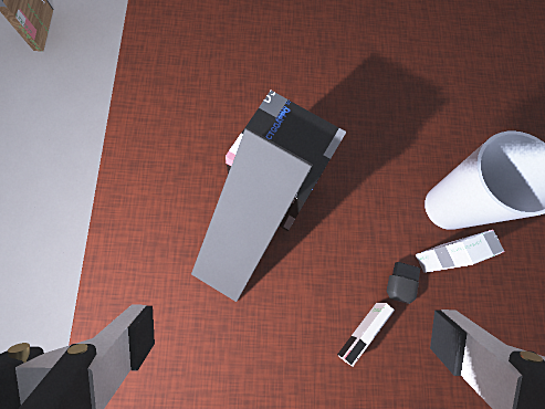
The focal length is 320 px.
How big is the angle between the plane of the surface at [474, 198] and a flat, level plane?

83 deg

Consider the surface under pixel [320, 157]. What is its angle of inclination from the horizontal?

0 deg

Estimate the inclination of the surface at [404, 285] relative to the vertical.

88 deg

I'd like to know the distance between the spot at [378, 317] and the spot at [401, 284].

4.4cm

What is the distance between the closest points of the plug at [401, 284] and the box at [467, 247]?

0.9cm

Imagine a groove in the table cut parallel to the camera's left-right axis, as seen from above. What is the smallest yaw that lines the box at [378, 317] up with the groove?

49 deg

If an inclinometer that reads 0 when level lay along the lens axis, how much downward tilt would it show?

72 deg

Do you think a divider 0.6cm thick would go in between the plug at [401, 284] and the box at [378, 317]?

Yes

